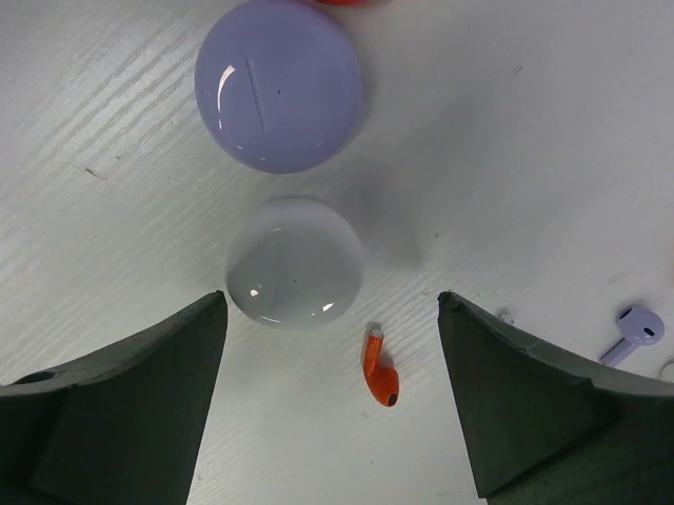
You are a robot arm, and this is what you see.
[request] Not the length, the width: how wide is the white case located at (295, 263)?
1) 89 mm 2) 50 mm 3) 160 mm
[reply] 2
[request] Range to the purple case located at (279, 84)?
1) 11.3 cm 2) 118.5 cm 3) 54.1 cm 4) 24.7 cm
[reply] 1
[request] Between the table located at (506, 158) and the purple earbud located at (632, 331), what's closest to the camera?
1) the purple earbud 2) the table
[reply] 2
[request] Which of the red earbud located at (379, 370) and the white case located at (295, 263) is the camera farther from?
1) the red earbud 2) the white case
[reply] 1
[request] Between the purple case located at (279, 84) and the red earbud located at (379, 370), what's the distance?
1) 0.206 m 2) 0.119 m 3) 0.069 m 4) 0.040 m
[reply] 2
